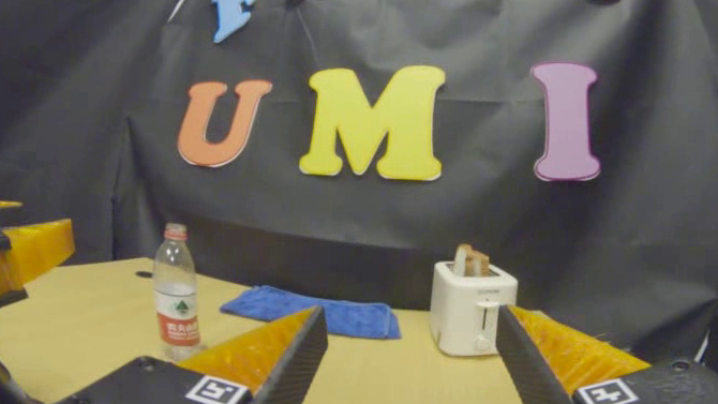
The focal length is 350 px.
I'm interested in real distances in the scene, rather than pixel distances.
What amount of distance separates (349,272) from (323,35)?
2.400 feet

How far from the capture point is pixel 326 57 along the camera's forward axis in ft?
2.832

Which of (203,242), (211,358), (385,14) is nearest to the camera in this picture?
(211,358)

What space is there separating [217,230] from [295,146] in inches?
13.69

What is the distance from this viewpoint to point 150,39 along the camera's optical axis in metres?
1.065

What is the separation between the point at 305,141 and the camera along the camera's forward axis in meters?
0.850

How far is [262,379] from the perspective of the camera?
0.314 ft

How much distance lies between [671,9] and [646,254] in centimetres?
78.0

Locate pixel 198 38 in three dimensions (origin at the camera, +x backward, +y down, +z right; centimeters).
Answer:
(-106.1, -66.6, -64.5)

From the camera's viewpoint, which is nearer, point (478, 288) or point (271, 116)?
point (478, 288)

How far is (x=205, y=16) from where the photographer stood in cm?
108.0

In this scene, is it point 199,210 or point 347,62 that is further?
point 199,210

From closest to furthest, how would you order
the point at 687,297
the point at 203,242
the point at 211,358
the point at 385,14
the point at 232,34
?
the point at 211,358, the point at 687,297, the point at 385,14, the point at 203,242, the point at 232,34

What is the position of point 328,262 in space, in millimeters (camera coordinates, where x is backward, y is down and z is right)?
(-804, 162, -75)

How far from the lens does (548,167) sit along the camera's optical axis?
62.7cm

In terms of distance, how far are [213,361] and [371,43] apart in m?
0.901

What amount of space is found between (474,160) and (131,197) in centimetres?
111.8

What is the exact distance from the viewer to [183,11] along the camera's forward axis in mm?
1122

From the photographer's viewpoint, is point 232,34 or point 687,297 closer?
point 687,297

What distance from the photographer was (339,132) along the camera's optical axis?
2.704ft

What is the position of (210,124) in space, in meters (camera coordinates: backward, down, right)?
(-0.958, -0.249, -0.465)

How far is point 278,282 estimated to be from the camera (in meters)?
0.844

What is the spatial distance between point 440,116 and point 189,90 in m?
0.852
